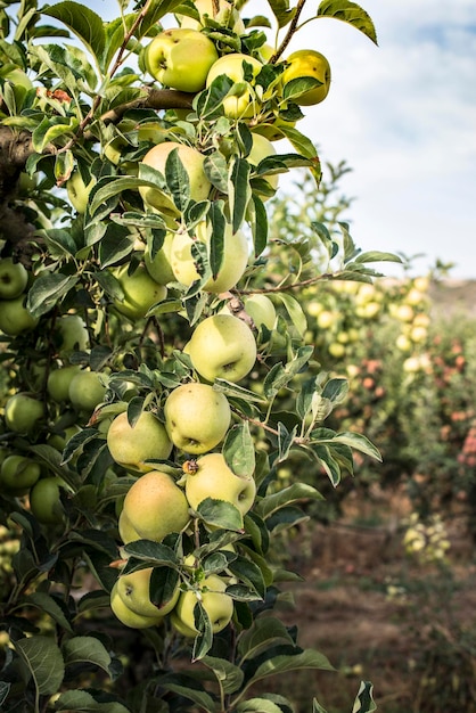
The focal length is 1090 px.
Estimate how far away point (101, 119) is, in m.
1.101
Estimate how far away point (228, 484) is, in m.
1.006
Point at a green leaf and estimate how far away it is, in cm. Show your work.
Location: (293, 663)
Endpoints: (256, 670), (327, 658)
Size in the image = sqrt((327 - 256)**2 + (670 - 658)**2) = 72 px
Physical size ~ 8.0 cm
Distance = focal length * physical size / size in the image = 1090 * 8.0 / 72 = 121.1 cm
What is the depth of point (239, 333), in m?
1.018
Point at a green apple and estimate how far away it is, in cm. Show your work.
Location: (228, 263)
Endpoints: (171, 257), (247, 257)
Size in the image = 247 - 171 = 76 px
Physical size ~ 7.1 cm
Distance = focal length * physical size / size in the image = 1090 * 7.1 / 76 = 101.8 cm
